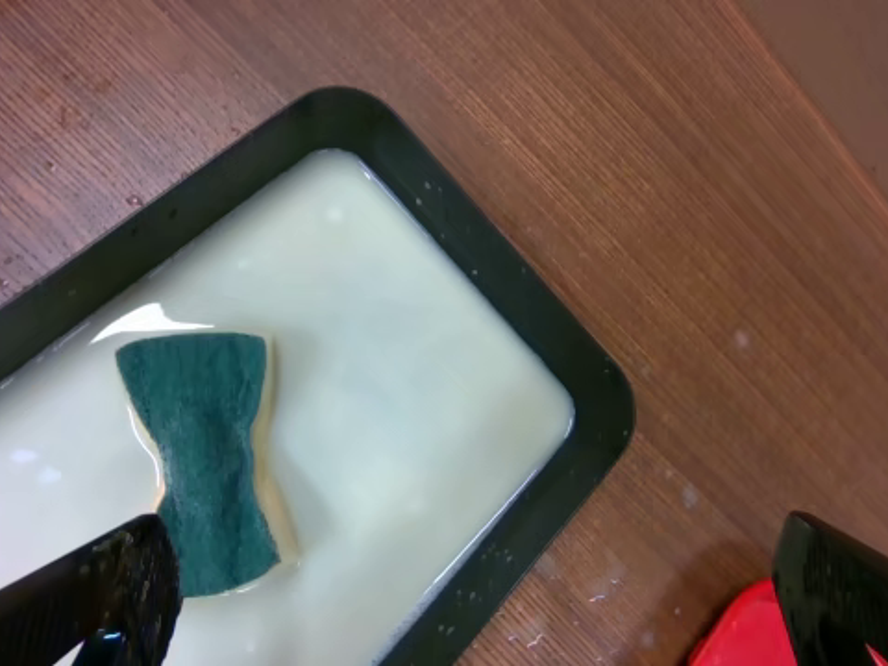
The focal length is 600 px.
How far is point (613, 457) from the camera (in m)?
0.245
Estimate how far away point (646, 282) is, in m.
0.313
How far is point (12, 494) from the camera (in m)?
0.207
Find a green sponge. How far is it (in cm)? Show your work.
Pixel: (193, 376)
Edge pixels: (186, 335), (254, 577)
Size in pixels = √((254 - 186)² + (577 - 335)²) = 251 px
Physical size ≈ 8.5 cm
Distance = focal length · physical size / size in pixels = 600 · 8.5 / 251 = 20.3 cm
